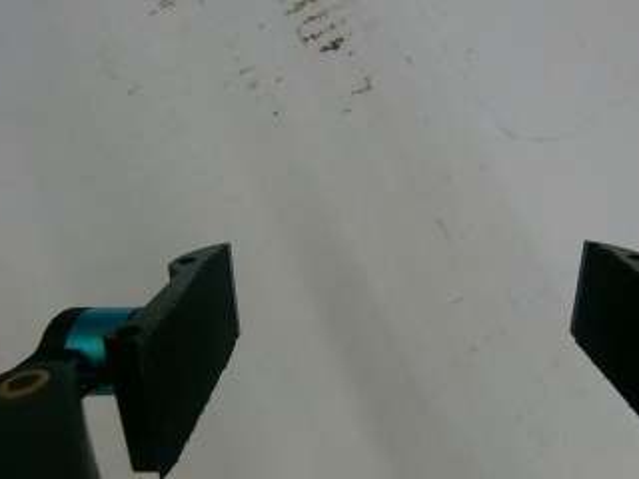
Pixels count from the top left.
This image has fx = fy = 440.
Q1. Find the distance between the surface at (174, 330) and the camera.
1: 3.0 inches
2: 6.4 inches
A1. 1: 3.0 inches

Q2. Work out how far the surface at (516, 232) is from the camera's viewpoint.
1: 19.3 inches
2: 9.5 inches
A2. 2: 9.5 inches

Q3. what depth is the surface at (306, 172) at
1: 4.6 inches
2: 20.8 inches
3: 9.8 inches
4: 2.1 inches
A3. 3: 9.8 inches

